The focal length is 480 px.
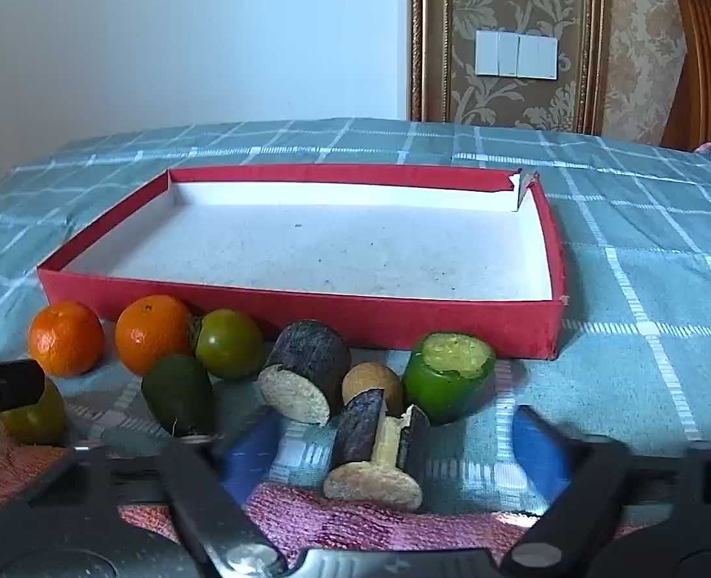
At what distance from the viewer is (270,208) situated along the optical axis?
39.8 cm

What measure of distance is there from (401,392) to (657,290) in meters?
0.204

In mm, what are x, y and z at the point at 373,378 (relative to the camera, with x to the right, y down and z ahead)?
(7, 35, 191)

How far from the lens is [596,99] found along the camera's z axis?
88.0 cm

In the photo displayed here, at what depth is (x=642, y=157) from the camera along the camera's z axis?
1.805 ft

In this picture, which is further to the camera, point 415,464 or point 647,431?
point 647,431

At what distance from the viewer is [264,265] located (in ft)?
1.045

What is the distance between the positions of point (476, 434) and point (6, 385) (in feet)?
0.617

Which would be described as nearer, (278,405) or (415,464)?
(415,464)

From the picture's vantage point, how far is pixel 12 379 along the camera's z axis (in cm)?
14.5

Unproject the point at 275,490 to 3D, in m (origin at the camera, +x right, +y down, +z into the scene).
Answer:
(-0.028, 0.068, 0.153)

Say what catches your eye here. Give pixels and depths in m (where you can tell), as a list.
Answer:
- small brown fruit (372, 381)
- pink towel (373, 521): 0.140 m

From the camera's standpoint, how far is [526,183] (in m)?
0.359

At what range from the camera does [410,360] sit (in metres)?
0.194

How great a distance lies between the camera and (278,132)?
2.121ft

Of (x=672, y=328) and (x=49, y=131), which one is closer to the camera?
(x=672, y=328)

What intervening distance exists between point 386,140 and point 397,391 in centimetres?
45.6

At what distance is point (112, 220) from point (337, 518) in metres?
0.303
